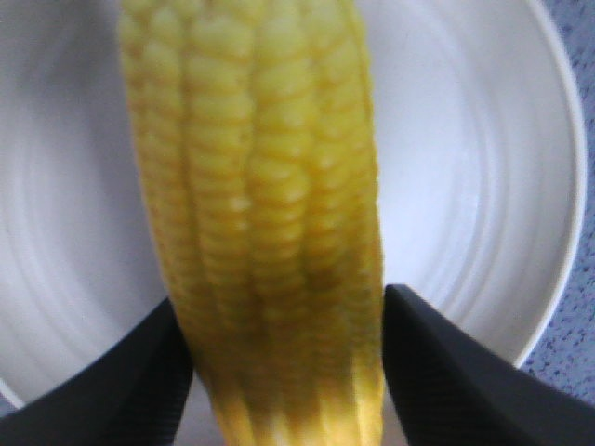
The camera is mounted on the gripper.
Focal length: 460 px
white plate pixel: [466, 185]
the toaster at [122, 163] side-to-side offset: Not visible
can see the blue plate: No
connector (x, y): Connector not found
